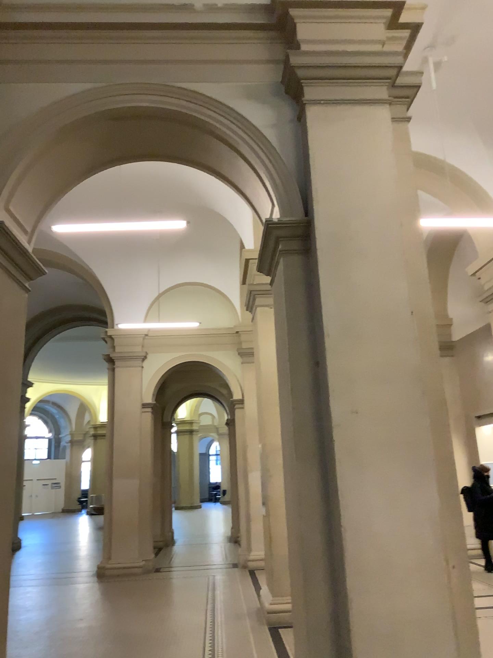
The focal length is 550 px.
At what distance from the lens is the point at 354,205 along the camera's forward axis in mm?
3246

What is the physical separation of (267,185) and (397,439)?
174cm

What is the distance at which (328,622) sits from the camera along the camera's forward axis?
112 inches

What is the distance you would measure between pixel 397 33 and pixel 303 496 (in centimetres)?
306

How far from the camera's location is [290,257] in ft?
11.0

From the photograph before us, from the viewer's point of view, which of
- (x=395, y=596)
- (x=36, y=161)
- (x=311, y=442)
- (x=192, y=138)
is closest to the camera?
(x=395, y=596)

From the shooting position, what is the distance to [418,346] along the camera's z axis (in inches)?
120

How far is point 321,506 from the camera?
2951 mm

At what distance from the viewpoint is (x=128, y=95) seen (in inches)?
141

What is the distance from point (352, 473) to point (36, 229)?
2775 millimetres

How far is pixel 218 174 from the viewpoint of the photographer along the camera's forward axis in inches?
159

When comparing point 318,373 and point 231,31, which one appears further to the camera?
point 231,31

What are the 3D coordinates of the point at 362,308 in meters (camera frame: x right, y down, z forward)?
(0.66, -0.08, 3.08)

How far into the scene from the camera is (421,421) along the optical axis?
2928 mm

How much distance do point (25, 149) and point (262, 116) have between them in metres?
1.53

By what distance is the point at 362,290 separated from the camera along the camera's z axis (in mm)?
3109

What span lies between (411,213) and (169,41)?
78.2 inches

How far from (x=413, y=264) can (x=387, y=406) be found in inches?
35.3

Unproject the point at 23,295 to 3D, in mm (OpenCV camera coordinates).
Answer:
(-1531, -181, 3762)

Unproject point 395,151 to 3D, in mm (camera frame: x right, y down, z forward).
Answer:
(930, -1055, 3387)

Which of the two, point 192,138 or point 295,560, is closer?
point 295,560

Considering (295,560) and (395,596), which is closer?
(395,596)

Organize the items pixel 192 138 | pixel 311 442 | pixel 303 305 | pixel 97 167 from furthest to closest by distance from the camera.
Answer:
1. pixel 97 167
2. pixel 192 138
3. pixel 303 305
4. pixel 311 442
